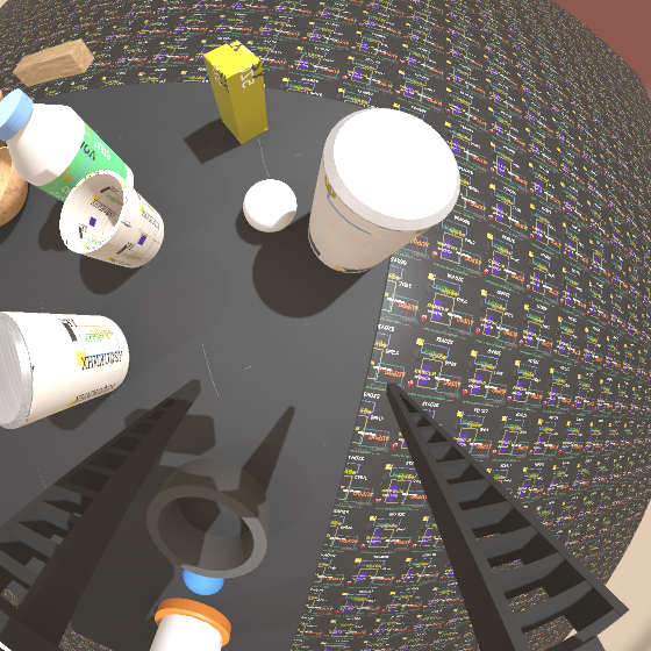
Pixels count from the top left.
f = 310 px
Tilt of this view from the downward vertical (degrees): 6
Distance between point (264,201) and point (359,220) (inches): 3.8
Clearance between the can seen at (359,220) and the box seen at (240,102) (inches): 3.5
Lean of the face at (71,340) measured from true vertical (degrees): 0
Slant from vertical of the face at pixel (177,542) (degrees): 0
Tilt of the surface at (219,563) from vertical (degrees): 0
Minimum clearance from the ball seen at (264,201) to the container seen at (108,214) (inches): 2.8
